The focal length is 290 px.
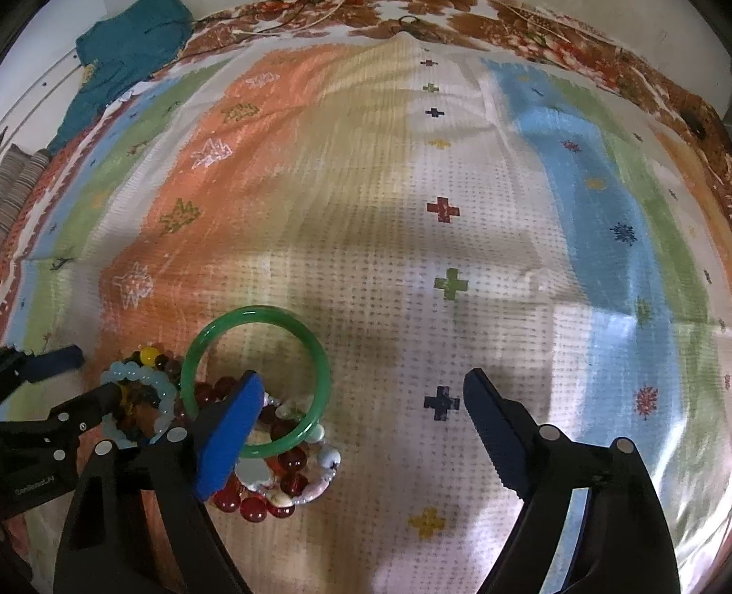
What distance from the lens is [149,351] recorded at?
0.452ft

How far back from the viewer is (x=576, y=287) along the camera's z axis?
0.137m

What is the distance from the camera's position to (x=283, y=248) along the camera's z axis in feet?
0.488

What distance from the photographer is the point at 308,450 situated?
0.392 feet

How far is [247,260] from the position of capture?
0.147 m

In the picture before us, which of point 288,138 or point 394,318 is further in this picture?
point 288,138

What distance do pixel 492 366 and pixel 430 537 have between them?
85 millimetres

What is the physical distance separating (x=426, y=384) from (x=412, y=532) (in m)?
0.071

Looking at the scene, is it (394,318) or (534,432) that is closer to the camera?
(534,432)

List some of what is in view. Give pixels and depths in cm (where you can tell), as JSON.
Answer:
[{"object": "green bangle", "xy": [258, 322]}, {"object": "red bead bracelet", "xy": [254, 506]}, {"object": "striped cloth", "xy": [465, 235], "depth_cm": 15.6}]

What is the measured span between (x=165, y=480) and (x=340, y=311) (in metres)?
0.107

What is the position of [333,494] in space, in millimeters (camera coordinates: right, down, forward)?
(-15, 89, 110)

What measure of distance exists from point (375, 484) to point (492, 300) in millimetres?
102

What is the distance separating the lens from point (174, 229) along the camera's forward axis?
176mm

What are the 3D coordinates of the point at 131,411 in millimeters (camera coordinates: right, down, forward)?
(-140, 68, 122)

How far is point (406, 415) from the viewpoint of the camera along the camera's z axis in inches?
4.82

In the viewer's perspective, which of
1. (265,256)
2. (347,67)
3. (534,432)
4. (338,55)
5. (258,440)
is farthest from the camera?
(338,55)

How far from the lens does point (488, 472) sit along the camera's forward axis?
0.106 metres
